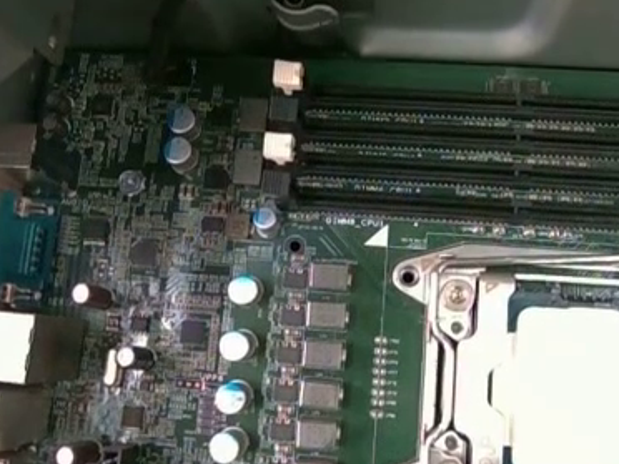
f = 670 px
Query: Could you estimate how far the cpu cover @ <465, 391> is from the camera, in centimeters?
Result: 16.9
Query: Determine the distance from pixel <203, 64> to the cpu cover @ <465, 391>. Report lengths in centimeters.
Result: 12.0
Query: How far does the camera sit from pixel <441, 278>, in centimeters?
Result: 17.8
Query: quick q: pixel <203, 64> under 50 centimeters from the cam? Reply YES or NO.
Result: YES
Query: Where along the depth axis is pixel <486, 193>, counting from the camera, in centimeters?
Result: 18.2
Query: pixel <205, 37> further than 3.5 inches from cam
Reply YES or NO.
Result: YES
